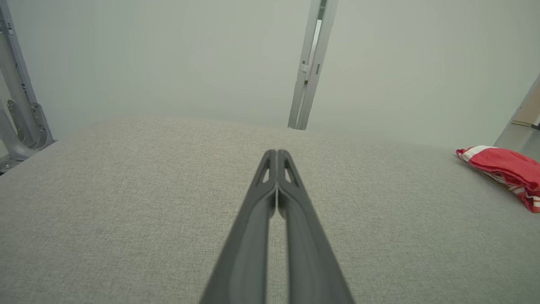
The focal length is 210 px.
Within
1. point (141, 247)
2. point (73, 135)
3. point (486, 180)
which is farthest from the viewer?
point (486, 180)

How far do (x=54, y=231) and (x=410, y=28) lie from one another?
0.99m

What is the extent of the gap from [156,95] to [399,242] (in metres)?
0.85

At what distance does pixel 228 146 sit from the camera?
15.41 inches

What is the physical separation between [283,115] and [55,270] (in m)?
0.74

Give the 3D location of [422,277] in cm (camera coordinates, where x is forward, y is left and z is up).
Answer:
(22.2, -17.1, -15.0)

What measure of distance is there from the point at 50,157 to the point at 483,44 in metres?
1.27

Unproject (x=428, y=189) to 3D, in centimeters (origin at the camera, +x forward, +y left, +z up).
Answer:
(35.9, -28.2, -8.0)

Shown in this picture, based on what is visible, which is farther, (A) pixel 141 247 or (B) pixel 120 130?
(B) pixel 120 130

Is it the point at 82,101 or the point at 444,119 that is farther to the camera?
the point at 444,119

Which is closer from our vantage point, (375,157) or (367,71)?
(375,157)

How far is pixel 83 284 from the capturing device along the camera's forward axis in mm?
173

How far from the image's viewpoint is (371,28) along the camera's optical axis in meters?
0.69

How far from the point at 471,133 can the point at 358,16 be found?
759 millimetres

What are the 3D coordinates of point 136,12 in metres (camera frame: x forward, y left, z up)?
(0.640, 0.429, 0.425)

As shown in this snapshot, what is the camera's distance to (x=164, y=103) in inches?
31.11

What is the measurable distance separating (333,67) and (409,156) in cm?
42.0

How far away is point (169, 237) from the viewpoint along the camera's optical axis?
222 mm

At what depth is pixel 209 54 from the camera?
0.71m

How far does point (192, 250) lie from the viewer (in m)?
0.21

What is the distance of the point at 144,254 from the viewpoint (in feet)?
0.67

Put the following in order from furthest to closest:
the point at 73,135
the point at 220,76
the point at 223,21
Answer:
1. the point at 220,76
2. the point at 223,21
3. the point at 73,135

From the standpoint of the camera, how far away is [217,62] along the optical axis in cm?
72.6
